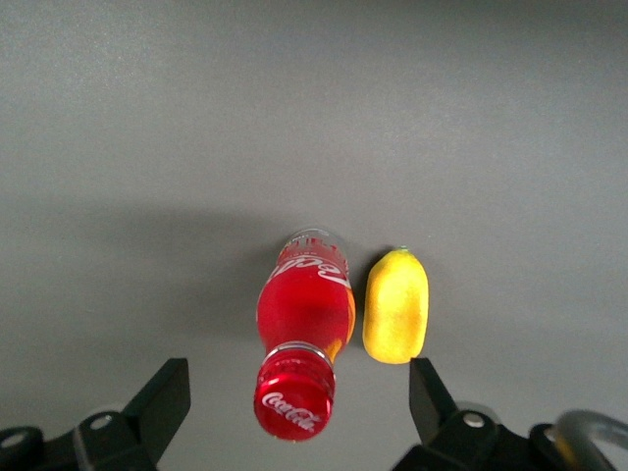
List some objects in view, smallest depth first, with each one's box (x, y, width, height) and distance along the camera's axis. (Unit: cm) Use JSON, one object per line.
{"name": "red coca-cola bottle", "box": [254, 230, 101, 211], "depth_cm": 15.6}
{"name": "yellow mango", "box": [363, 247, 66, 117], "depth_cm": 25.3}

